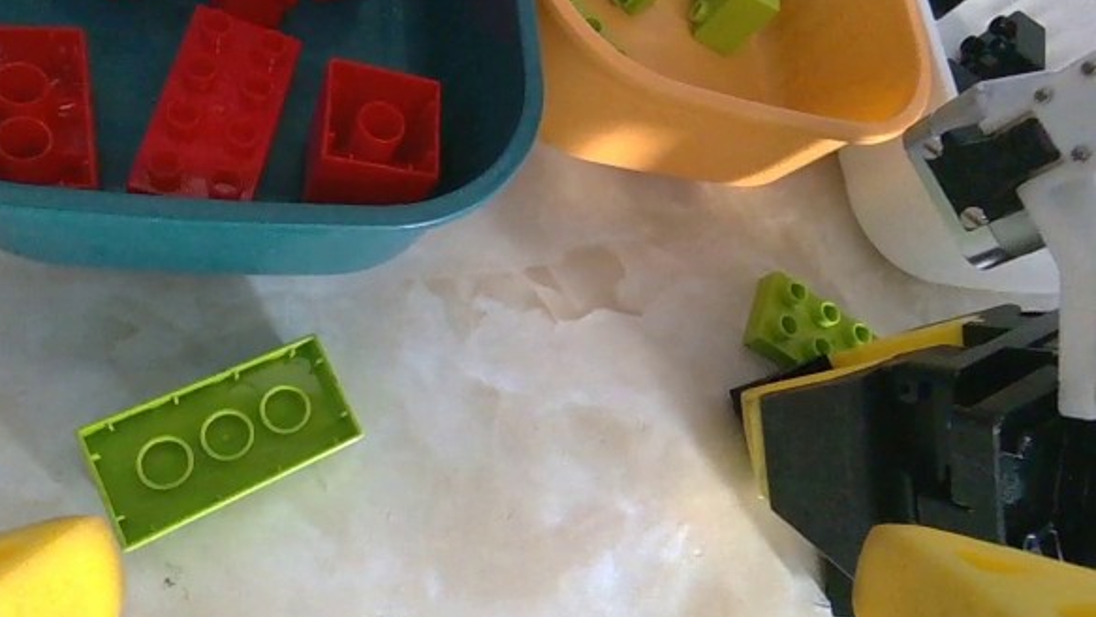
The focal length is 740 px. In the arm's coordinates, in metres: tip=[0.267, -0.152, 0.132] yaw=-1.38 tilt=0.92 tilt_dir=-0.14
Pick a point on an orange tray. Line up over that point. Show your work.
Orange tray: at (720, 132)
Spot straight below the gripper: (308, 580)
Offset right in the picture: about 0.111 m
Offset up in the picture: about 0.136 m
Picture right, in the arm's axes = (cos(yaw), sin(yaw)) = (cos(-1.38), sin(-1.38)) = (0.190, -0.982)
Picture up, in the arm's axes = (-sin(yaw), cos(yaw)) = (0.982, 0.190)
Move = offset right * picture right + offset up * picture up = 0.111 * (0.190, -0.982) + 0.136 * (0.982, 0.190) = (0.155, -0.083) m
Target = tip + move = (0.267, -0.152) + (0.155, -0.083) = (0.422, -0.235) m
Distance to move = sqrt(0.155^2 + (-0.083)^2) = 0.176 m
Lined up already (within 0.02 m)? 0.176 >= 0.02, so no
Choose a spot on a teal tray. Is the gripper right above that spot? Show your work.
Teal tray: at (271, 239)
Spot straight below the gripper: (308, 580)
Offset right in the picture: about -0.025 m
Offset up in the picture: about 0.072 m
Picture right, in the arm's axes = (cos(yaw), sin(yaw)) = (cos(-1.38), sin(-1.38)) = (0.190, -0.982)
Picture up, in the arm's axes = (-sin(yaw), cos(yaw)) = (0.982, 0.190)
Move = offset right * picture right + offset up * picture up = -0.025 * (0.190, -0.982) + 0.072 * (0.982, 0.190) = (0.066, 0.038) m
Target = tip + move = (0.267, -0.152) + (0.066, 0.038) = (0.333, -0.114) m
Distance to move = sqrt(0.066^2 + 0.038^2) = 0.076 m
Lined up (within 0.02 m)? 0.076 >= 0.02, so no
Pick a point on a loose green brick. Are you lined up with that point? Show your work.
Loose green brick: at (220, 439)
Spot straight below the gripper: (308, 580)
Offset right in the picture: about -0.027 m
Offset up in the picture: about 0.034 m
Picture right, in the arm's axes = (cos(yaw), sin(yaw)) = (cos(-1.38), sin(-1.38)) = (0.190, -0.982)
Picture up, in the arm's axes = (-sin(yaw), cos(yaw)) = (0.982, 0.190)
Move = offset right * picture right + offset up * picture up = -0.027 * (0.190, -0.982) + 0.034 * (0.982, 0.190) = (0.028, 0.033) m
Target = tip + move = (0.267, -0.152) + (0.028, 0.033) = (0.295, -0.119) m
Distance to move = sqrt(0.028^2 + 0.033^2) = 0.043 m
Lined up (within 0.02 m)? 0.043 >= 0.02, so no
